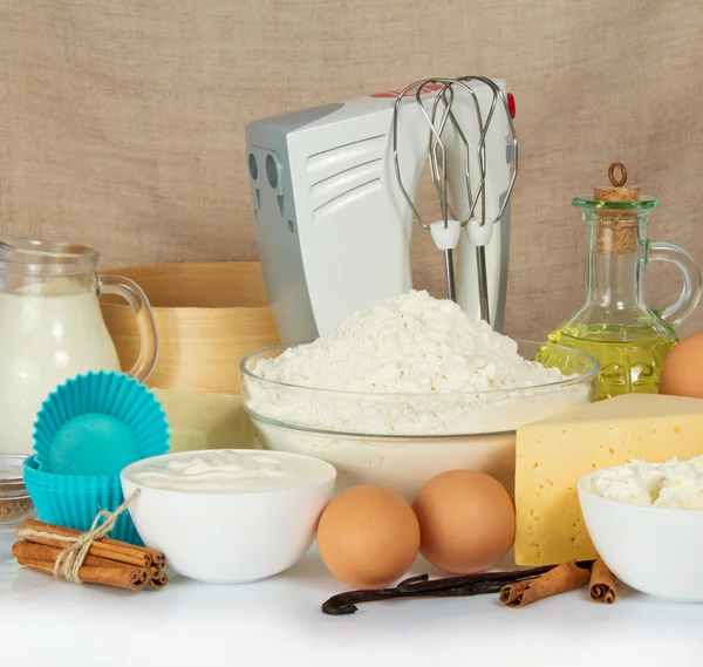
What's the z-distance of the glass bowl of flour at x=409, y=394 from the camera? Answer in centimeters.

About 86.4cm from the camera.

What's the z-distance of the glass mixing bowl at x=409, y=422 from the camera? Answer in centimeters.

About 86.7cm from the camera.

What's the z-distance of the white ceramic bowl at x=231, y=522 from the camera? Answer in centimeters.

About 80.8cm from the camera.

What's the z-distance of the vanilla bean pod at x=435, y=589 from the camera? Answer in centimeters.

About 81.4cm from the camera.

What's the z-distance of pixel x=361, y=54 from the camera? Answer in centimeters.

About 134.5cm from the camera.

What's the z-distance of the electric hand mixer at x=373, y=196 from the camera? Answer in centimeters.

About 104.2cm from the camera.

